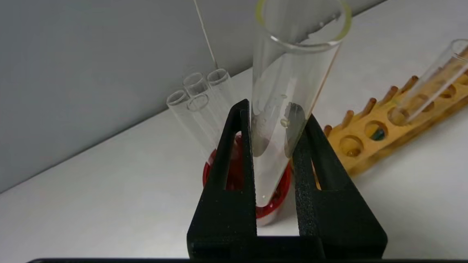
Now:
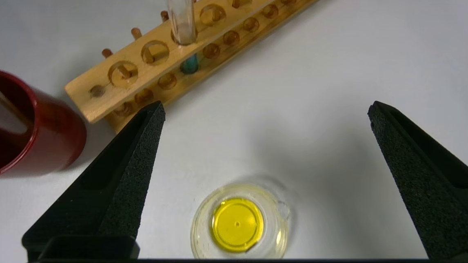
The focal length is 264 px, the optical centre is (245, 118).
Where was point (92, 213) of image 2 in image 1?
on the gripper
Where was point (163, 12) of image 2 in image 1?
[372, 99]
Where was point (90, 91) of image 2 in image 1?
hidden
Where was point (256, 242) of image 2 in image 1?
out of view
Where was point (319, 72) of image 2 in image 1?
out of view
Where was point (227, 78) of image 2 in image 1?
[406, 158]
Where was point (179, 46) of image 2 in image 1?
[396, 126]
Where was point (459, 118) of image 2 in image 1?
out of view
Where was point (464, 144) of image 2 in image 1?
out of view
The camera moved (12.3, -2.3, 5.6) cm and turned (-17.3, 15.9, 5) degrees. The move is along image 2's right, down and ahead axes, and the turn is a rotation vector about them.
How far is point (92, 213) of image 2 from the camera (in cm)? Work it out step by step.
Same point in image 1: it moves with the camera, so can't triangulate
Depth ≈ 6.8 cm
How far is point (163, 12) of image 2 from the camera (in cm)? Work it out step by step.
Same point in image 1: (372, 99)
Lens distortion: small
Corrected for the turn = (372, 99) rotated by (17.3, -15.9, -5) degrees = (290, 12)
Disparity in x = 290 − 163 = 127 px
Pixels from centre = 290 − 245 = 45 px
Depth = (focal length × move right − pixels from centre × move ahead) ÷ disparity = (264 × 12.3 − 45 × 5.6) ÷ 127 = (3247.2 − 252) ÷ 127 = 2995.2 ÷ 127 = 23.6 cm
